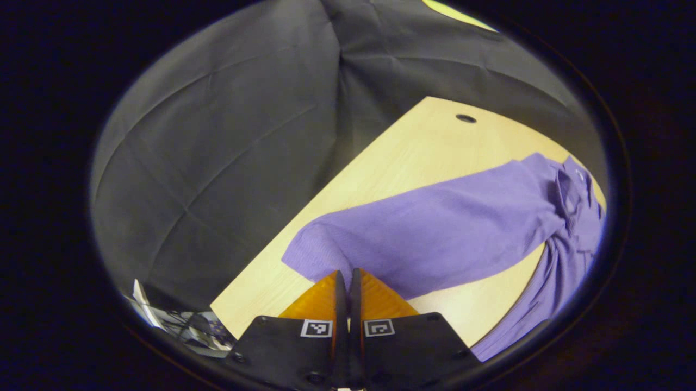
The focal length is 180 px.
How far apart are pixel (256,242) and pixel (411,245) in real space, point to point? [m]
0.697 metres
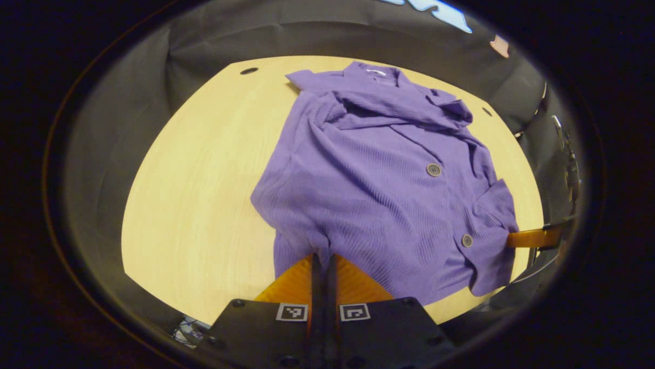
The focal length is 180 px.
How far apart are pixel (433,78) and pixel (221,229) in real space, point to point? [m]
0.813 metres
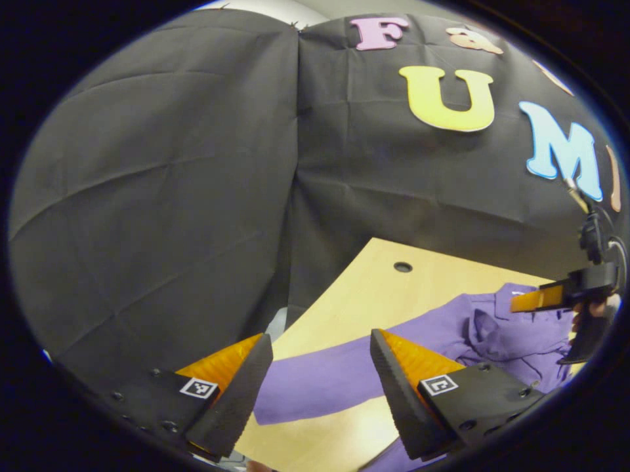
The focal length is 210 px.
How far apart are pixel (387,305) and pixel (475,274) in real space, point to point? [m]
0.320 metres
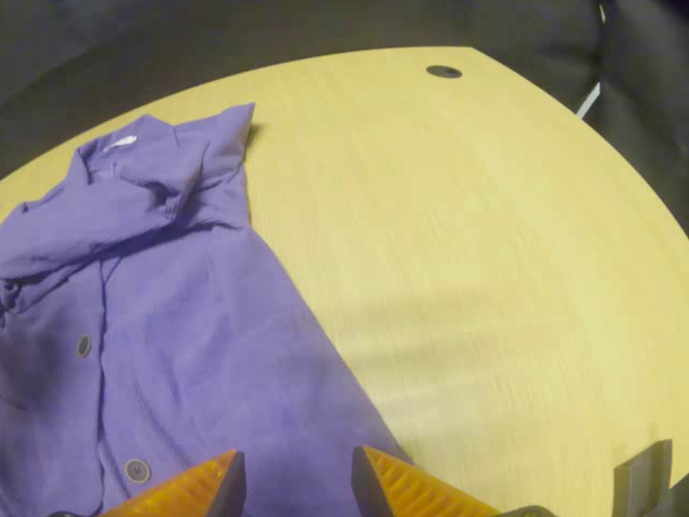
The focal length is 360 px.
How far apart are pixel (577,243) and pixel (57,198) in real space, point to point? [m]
0.582 metres
